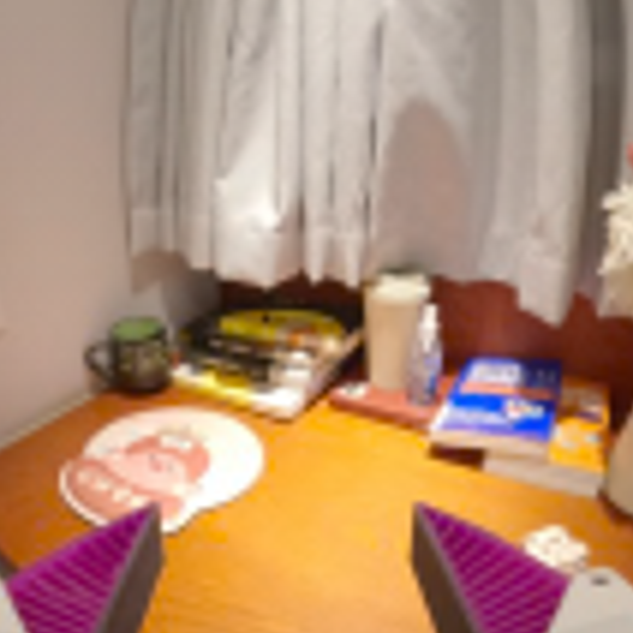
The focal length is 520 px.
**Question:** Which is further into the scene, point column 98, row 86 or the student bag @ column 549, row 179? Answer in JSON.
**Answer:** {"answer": null}

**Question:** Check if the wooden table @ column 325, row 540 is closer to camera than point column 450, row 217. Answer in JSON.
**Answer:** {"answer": true}

